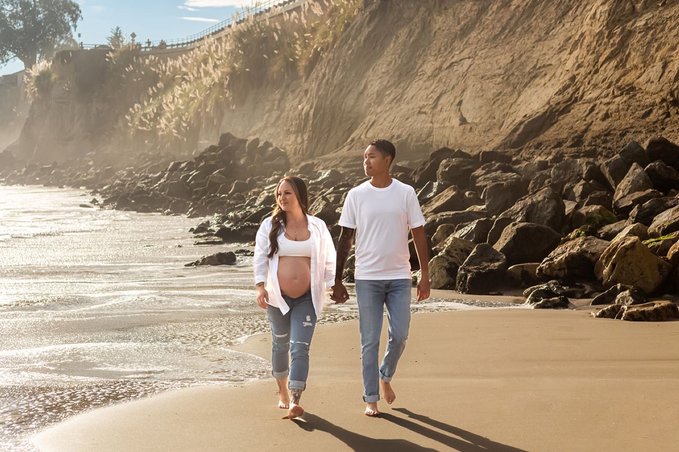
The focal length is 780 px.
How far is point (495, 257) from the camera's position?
33.4 ft

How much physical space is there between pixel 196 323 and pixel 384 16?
27.1 m

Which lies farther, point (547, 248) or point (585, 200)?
point (585, 200)

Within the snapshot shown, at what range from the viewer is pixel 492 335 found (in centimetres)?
687

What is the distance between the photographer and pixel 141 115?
187ft

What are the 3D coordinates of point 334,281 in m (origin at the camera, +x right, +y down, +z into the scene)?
(-0.03, 0.33, 4.68)

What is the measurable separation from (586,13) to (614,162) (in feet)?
34.6

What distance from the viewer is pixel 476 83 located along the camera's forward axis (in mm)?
25896

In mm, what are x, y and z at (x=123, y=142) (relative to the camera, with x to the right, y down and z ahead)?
(-17015, -6546, 61045)

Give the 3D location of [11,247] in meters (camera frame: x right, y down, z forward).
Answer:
(-6.89, 0.46, 16.22)

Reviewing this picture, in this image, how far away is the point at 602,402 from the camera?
452 cm

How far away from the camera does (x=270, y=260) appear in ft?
15.2

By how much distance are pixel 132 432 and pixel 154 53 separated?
212ft

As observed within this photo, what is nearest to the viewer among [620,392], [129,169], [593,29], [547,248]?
[620,392]

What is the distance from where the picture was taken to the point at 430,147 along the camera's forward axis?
84.5ft

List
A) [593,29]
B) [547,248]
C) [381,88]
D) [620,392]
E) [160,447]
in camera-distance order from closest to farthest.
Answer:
[160,447]
[620,392]
[547,248]
[593,29]
[381,88]

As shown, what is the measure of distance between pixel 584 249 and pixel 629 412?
5.69m

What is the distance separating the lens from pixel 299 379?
4.53 meters

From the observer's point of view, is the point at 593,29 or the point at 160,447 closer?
the point at 160,447

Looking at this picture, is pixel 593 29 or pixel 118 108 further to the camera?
pixel 118 108

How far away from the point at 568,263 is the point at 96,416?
659 cm

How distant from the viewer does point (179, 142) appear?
48.9 meters

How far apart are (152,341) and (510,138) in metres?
16.4
